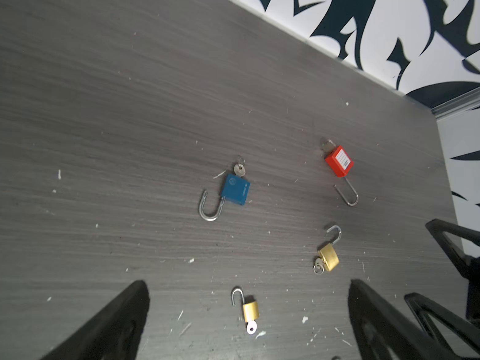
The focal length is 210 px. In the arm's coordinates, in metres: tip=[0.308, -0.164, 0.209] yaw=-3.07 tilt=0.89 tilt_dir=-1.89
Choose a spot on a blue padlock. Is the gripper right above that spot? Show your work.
Blue padlock: at (235, 190)
Where the gripper would land: (179, 268)
Offset right in the image ≈ 0.068 m
Offset up in the image ≈ 0.097 m
Image right, in the arm's axes = (cos(yaw), sin(yaw)) = (cos(-3.07), sin(-3.07)) = (-0.997, -0.072)
Image up, in the arm's axes = (-sin(yaw), cos(yaw)) = (0.072, -0.997)
Move = offset right × image right + offset up × image up = 0.068 × (-0.997, -0.072) + 0.097 × (0.072, -0.997) = (-0.061, -0.102) m
Target = tip + move = (0.308, -0.164) + (-0.061, -0.102) = (0.247, -0.266) m
Length of the move = √((-0.061)² + (-0.102)²) = 0.119 m
Lined up (within 0.02 m)? 0.119 ≥ 0.02, so no
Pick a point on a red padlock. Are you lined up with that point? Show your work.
Red padlock: at (339, 161)
Where the gripper would land: (179, 268)
Offset right in the image ≈ 0.277 m
Offset up in the image ≈ 0.170 m
Image right, in the arm's axes = (cos(yaw), sin(yaw)) = (cos(-3.07), sin(-3.07)) = (-0.997, -0.072)
Image up, in the arm's axes = (-sin(yaw), cos(yaw)) = (0.072, -0.997)
Move = offset right × image right + offset up × image up = 0.277 × (-0.997, -0.072) + 0.170 × (0.072, -0.997) = (-0.264, -0.189) m
Target = tip + move = (0.308, -0.164) + (-0.264, -0.189) = (0.044, -0.353) m
Length of the move = √((-0.264)² + (-0.189)²) = 0.325 m
Lined up (within 0.02 m)? 0.325 ≥ 0.02, so no
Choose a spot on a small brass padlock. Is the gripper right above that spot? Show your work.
Small brass padlock: at (250, 310)
Where the gripper would land: (179, 268)
Offset right in the image ≈ 0.096 m
Offset up in the image ≈ -0.052 m
Image right, in the arm's axes = (cos(yaw), sin(yaw)) = (cos(-3.07), sin(-3.07)) = (-0.997, -0.072)
Image up, in the arm's axes = (-sin(yaw), cos(yaw)) = (0.072, -0.997)
Move = offset right × image right + offset up × image up = 0.096 × (-0.997, -0.072) + (-0.052) × (0.072, -0.997) = (-0.099, 0.045) m
Target = tip + move = (0.308, -0.164) + (-0.099, 0.045) = (0.209, -0.119) m
Length of the move = √((-0.099)² + 0.045²) = 0.109 m
Lined up (within 0.02 m)? 0.109 ≥ 0.02, so no
